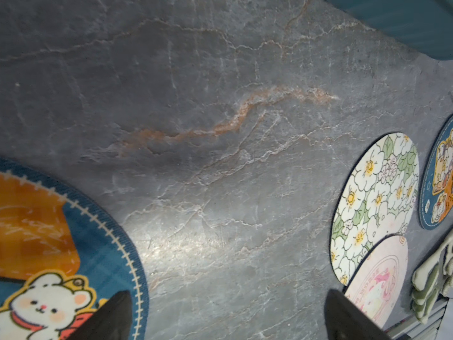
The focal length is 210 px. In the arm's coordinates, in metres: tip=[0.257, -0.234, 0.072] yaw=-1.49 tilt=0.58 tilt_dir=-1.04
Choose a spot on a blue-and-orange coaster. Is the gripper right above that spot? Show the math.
Blue-and-orange coaster: pixel (449, 168)
Going straight down, the gripper lands at: (179, 246)
Error right in the picture ~ 0.429 m
Error up in the picture ~ 0.011 m
Picture right, in the arm's axes = (cos(yaw), sin(yaw)) = (cos(-1.49), sin(-1.49)) = (0.081, -0.997)
Picture up, in the arm's axes = (-sin(yaw), cos(yaw)) = (0.997, 0.081)
Move = error right * picture right + error up * picture up = 0.429 * (0.081, -0.997) + 0.011 * (0.997, 0.081) = (0.046, -0.427) m
Target = tip + move = (0.257, -0.234) + (0.046, -0.427) = (0.303, -0.661) m
Distance to move = sqrt(0.046**2 + (-0.427)**2) = 0.429 m
Lined up (within 0.02 m)? 0.429 >= 0.02, so no
